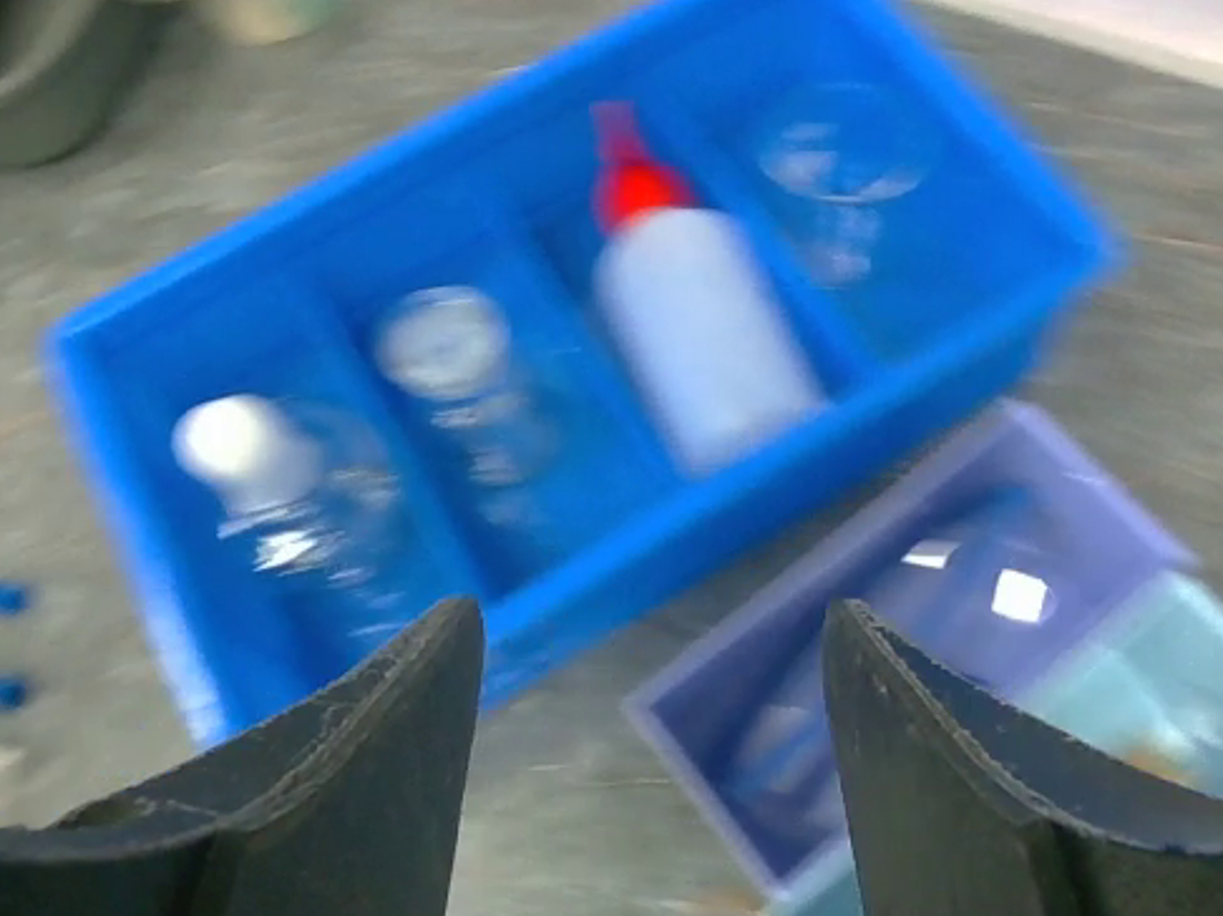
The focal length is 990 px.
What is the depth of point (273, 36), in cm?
51.8
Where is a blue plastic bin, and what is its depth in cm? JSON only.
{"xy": [476, 197], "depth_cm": 41.8}
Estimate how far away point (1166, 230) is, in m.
0.438
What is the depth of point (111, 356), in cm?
37.9
